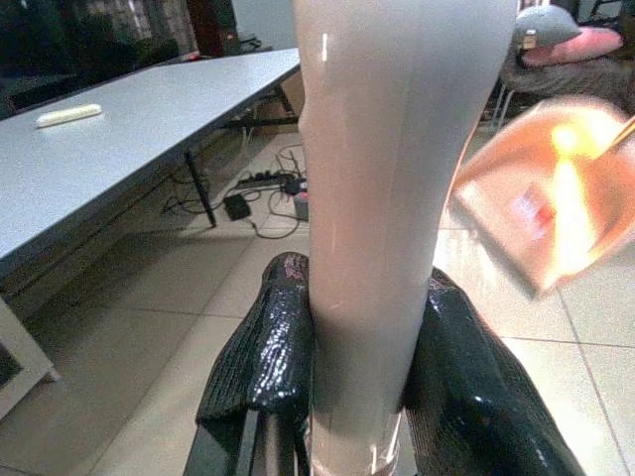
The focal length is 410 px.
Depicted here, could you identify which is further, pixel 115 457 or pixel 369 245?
pixel 115 457

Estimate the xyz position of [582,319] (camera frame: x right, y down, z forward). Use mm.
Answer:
(635, 198, 993)

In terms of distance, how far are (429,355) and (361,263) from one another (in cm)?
2.1

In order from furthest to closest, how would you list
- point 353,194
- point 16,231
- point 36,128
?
point 36,128
point 16,231
point 353,194

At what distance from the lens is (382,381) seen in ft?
0.241

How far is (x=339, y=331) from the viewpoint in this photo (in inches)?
2.71

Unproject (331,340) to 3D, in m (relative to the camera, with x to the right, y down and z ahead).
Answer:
(0.001, 0.018, 0.071)

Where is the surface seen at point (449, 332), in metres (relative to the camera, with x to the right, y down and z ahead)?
(0.021, 0.015, 0.067)

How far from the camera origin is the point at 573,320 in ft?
3.259

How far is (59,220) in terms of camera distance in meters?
0.432

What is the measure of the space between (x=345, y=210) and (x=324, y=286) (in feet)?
0.050

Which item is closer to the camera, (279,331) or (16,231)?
(279,331)

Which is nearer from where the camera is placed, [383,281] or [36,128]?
[383,281]

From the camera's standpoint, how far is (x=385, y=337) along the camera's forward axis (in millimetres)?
67

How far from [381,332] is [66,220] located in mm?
477

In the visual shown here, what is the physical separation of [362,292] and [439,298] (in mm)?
19

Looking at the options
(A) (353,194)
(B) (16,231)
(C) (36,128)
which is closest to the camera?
(A) (353,194)

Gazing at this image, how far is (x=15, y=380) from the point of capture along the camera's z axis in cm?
99.2

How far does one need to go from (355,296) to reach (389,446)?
2.01 inches

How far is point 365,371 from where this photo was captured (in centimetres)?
7.2

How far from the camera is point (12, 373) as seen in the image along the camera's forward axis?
99.9 centimetres

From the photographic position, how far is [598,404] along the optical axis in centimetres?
82.0
